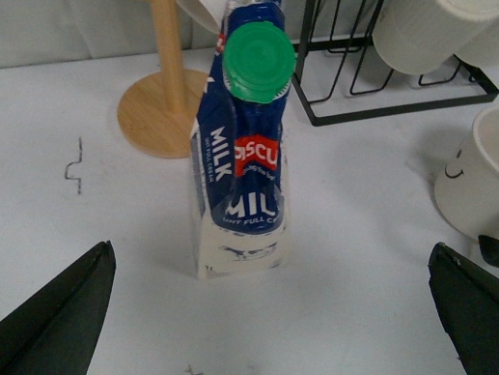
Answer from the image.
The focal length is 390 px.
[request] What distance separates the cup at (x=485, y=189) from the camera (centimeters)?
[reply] 28.9 centimeters
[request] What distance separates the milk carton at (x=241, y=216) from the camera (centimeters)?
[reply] 19.7 centimeters
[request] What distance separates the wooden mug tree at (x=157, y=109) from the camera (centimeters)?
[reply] 40.6 centimeters
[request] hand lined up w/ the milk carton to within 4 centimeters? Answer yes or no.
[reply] No
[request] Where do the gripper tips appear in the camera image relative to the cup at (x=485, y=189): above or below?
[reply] Below
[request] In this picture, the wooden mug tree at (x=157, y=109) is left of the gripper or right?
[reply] Left
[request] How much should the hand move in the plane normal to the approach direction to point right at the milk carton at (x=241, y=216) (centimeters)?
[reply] Left by 0.3 centimeters, down by 5.2 centimeters
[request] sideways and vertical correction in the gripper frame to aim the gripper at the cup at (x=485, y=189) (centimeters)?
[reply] Right by 18.5 centimeters, down by 9.2 centimeters
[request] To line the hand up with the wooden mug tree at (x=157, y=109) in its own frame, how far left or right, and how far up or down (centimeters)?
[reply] Left by 8.4 centimeters, down by 8.4 centimeters
